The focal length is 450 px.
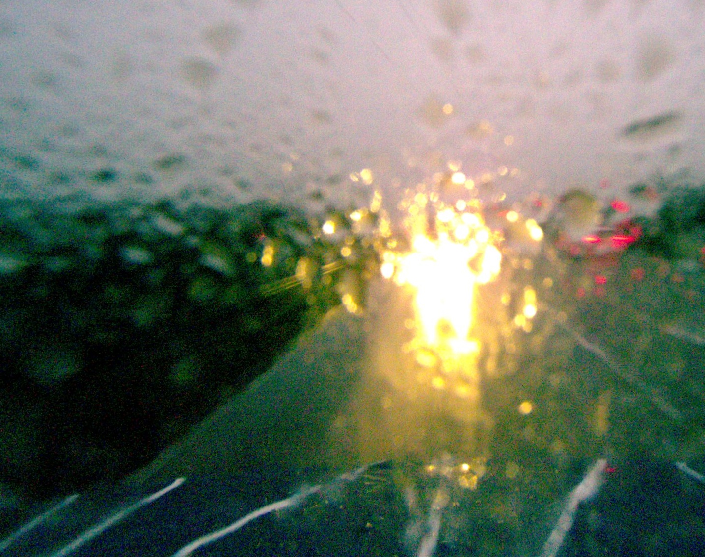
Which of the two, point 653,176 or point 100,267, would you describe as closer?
point 100,267

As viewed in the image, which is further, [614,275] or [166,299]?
[614,275]

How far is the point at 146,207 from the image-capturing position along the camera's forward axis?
51309 mm

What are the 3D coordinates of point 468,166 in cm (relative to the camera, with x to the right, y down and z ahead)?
(1986, -1907, 7315)

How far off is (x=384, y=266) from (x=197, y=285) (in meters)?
10.1

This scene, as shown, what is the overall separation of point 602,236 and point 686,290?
24.4 ft

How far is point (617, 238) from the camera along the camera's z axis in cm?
1551

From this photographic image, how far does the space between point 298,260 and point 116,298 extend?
425 inches

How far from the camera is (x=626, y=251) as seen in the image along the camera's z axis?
51.1ft

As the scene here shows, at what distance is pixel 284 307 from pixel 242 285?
4.86 m

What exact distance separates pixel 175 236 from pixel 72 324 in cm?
309

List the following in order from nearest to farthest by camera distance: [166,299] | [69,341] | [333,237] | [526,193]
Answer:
[526,193] → [69,341] → [166,299] → [333,237]

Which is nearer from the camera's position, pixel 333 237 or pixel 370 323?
pixel 370 323

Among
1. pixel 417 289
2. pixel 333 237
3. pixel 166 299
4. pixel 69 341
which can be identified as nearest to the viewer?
pixel 69 341

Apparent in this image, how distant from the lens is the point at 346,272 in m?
16.3

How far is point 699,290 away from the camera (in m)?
9.38

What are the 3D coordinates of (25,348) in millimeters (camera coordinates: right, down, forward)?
(-4994, 1047, 8627)

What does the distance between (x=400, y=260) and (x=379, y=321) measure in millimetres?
15885

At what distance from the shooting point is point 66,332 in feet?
27.1

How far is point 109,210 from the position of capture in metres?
50.0

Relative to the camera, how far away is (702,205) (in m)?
50.5

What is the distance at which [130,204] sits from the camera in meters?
51.3

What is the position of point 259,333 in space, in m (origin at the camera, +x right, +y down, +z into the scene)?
(-1.47, 0.90, 8.33)
